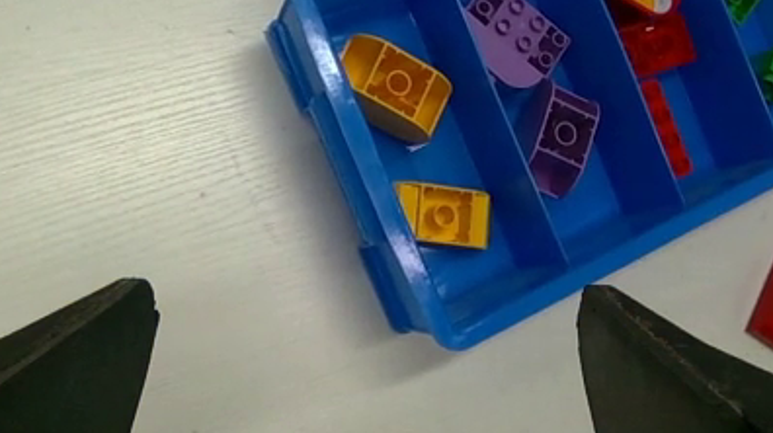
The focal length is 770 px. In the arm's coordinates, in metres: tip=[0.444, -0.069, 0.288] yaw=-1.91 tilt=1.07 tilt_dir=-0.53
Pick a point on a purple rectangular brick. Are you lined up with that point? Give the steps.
Purple rectangular brick: at (524, 45)
Going straight down, the gripper lands at: (216, 318)
Gap right in the picture ≈ 0.168 m
Gap up in the picture ≈ 0.160 m
Picture right, in the arm's axes = (cos(yaw), sin(yaw)) = (cos(-1.91), sin(-1.91)) = (-0.333, -0.943)
Picture up, in the arm's axes = (-sin(yaw), cos(yaw)) = (0.943, -0.333)
Move = gap right × picture right + gap up × picture up = 0.168 × (-0.333, -0.943) + 0.160 × (0.943, -0.333) = (0.095, -0.212) m
Goal = tip + move = (0.444, -0.069) + (0.095, -0.212) = (0.539, -0.281) m
Length of the move = √(0.095² + (-0.212)²) = 0.232 m
Lined up (within 0.02 m)? 0.232 ≥ 0.02, so no
